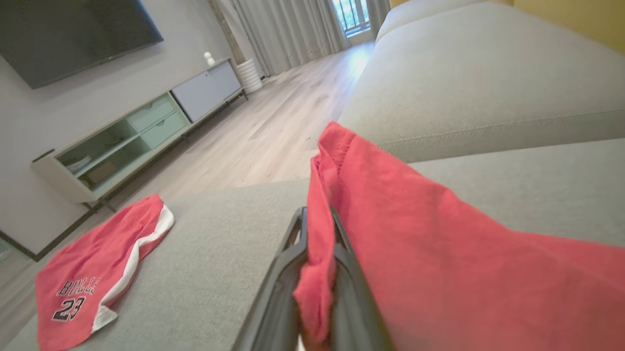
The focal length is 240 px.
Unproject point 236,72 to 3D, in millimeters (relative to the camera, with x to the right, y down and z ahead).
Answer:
(-891, -1431, 2791)

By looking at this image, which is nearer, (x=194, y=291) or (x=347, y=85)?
(x=194, y=291)

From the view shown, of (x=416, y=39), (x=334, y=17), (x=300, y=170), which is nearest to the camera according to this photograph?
(x=416, y=39)

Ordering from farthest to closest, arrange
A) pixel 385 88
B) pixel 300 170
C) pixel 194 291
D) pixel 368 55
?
pixel 368 55
pixel 300 170
pixel 385 88
pixel 194 291

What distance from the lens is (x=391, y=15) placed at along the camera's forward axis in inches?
64.75

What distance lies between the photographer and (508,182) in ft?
0.746

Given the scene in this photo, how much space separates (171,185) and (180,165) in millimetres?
325

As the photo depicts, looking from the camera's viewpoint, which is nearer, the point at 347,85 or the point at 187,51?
the point at 347,85

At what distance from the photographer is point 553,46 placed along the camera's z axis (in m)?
0.453

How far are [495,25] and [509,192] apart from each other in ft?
2.419

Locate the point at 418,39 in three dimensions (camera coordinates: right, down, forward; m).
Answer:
(0.352, -0.519, 0.788)

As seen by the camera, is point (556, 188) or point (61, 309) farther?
point (61, 309)

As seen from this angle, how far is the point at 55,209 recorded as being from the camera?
161.0 cm

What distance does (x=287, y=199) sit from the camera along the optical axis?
0.341 m

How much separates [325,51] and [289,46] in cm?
53.1

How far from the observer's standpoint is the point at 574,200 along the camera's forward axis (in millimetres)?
187

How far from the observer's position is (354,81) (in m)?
1.936

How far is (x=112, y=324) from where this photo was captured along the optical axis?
26.8 cm

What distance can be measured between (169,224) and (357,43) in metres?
3.496

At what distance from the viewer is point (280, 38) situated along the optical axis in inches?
130.37

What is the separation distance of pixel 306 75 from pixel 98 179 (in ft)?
7.363

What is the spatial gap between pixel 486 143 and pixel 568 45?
0.325 metres

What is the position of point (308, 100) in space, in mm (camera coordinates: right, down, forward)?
(-33, -784, 1980)
